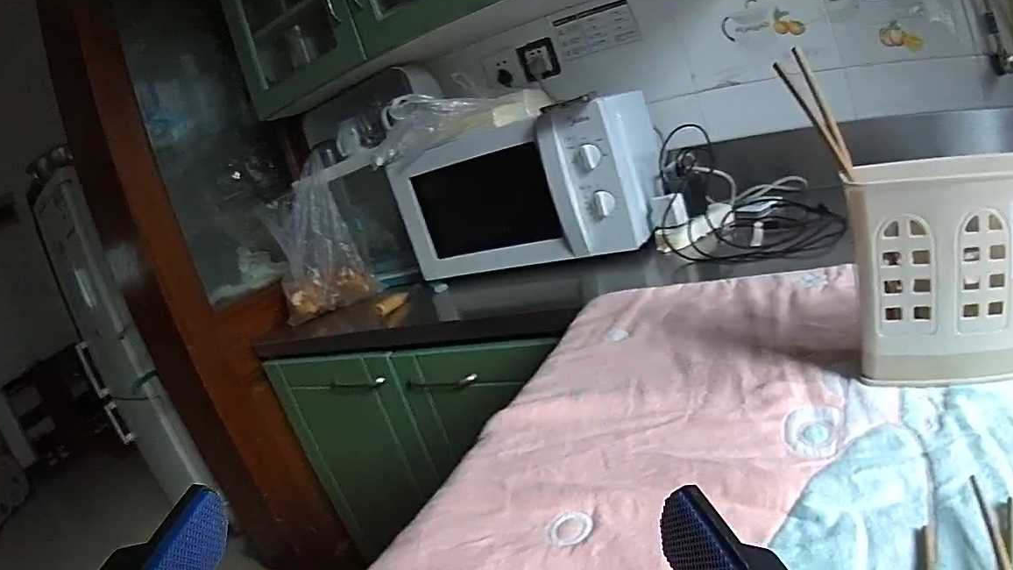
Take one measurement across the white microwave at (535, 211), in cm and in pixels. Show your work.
Actual size ≈ 23.6 cm
Endpoints: (515, 123), (548, 262)
Size in the image = √((548 - 515)² + (262 - 123)²) = 143 px
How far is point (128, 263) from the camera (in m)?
1.043
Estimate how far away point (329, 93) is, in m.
1.125
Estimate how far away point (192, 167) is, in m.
1.125
